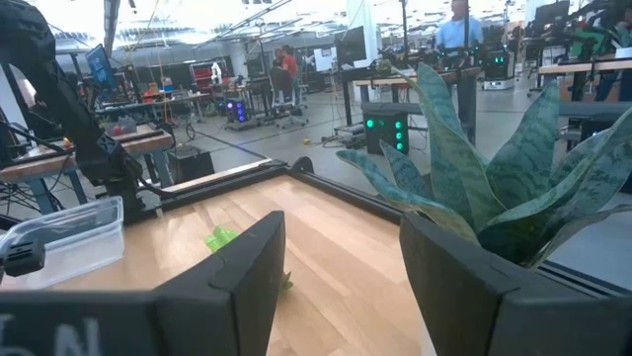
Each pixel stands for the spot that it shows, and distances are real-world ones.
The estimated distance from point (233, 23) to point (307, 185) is 5.05 m.
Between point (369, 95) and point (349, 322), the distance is 3.98 m.
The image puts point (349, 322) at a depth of 0.33 m.
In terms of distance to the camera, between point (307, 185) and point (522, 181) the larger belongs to point (307, 185).
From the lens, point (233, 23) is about 5.01 m away.
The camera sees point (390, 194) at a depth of 0.16 m.
